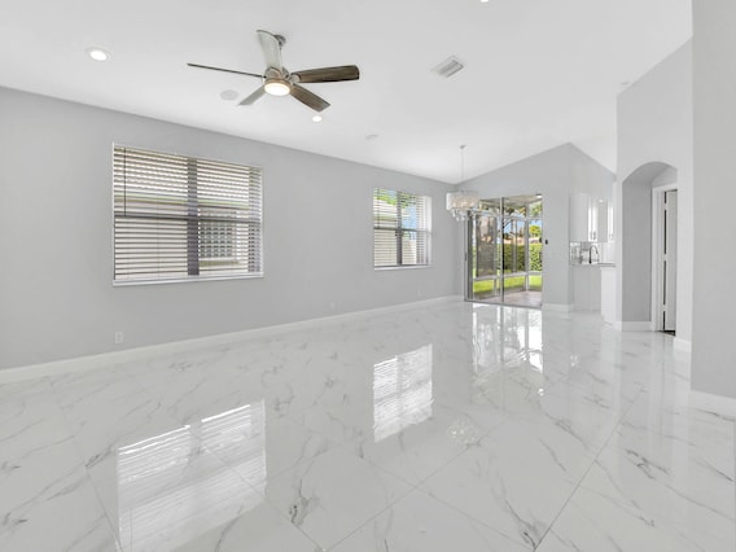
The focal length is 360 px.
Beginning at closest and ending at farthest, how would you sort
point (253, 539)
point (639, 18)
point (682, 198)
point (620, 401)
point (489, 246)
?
point (253, 539)
point (620, 401)
point (639, 18)
point (682, 198)
point (489, 246)

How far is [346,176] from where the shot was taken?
6391 millimetres

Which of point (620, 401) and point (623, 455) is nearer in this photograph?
point (623, 455)

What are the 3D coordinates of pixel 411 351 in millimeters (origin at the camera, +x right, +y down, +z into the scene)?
(531, 927, 4443)

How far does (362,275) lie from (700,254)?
186 inches

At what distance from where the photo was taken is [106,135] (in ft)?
12.9

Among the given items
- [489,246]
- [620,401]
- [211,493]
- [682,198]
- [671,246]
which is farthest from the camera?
[489,246]

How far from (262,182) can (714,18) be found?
15.8ft

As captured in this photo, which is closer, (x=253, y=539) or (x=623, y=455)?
(x=253, y=539)

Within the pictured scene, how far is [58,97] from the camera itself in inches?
144

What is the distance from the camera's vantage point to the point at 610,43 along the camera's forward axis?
397cm

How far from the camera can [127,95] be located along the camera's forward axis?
3.72 m

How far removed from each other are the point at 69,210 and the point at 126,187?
615mm

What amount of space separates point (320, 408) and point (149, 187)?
3406 mm

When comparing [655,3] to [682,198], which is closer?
[655,3]

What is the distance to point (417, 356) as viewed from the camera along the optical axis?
13.8ft

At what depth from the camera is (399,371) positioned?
3699 mm

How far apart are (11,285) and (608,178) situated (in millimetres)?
10788

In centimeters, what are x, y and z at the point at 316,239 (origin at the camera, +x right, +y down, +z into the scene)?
(-84, -60, 592)

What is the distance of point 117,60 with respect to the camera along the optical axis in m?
3.18

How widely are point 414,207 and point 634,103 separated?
13.2 ft

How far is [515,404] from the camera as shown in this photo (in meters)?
2.84

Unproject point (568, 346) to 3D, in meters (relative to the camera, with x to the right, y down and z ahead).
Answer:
(2.55, 0.90, 4.64)
